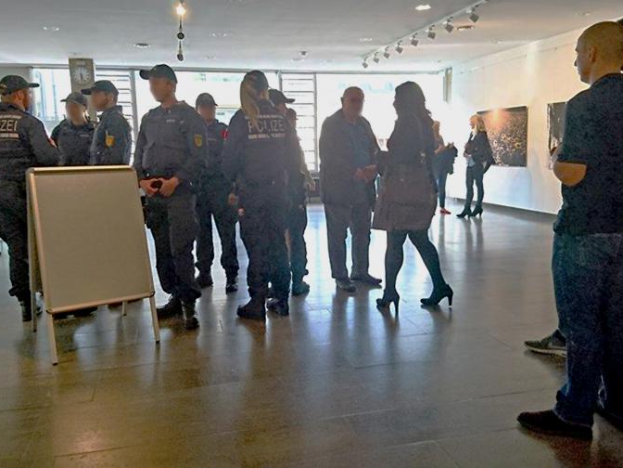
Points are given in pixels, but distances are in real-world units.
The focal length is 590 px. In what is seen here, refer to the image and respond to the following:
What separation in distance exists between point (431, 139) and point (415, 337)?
139cm

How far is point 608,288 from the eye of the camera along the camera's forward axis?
2247 millimetres

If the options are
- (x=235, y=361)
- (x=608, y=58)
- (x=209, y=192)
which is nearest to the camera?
(x=608, y=58)

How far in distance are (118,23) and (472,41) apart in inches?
220

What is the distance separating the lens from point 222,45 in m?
10.3

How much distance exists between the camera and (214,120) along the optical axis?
16.7 ft

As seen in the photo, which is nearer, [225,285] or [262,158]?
[262,158]

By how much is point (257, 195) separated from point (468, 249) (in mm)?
3489

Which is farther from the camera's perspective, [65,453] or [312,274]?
[312,274]

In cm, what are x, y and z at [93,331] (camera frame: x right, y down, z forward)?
(-146, 65, 400)

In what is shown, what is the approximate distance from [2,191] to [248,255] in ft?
5.68

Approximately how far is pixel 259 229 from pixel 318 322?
75 cm

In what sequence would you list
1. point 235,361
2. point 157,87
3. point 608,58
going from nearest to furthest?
1. point 608,58
2. point 235,361
3. point 157,87

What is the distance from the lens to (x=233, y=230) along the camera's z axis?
5.07 meters

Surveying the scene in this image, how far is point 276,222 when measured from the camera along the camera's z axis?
4103 millimetres

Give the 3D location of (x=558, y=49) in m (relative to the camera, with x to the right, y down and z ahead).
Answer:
(3.87, -2.88, 9.10)

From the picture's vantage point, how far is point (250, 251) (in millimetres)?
4102

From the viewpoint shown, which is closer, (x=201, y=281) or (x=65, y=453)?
(x=65, y=453)

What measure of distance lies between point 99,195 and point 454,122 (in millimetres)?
10640

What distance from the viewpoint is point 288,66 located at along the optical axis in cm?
1297

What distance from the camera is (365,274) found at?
5.13 meters

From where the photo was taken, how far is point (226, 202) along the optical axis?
4.92 m

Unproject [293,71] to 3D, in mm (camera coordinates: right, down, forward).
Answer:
(-415, -3747, 13683)
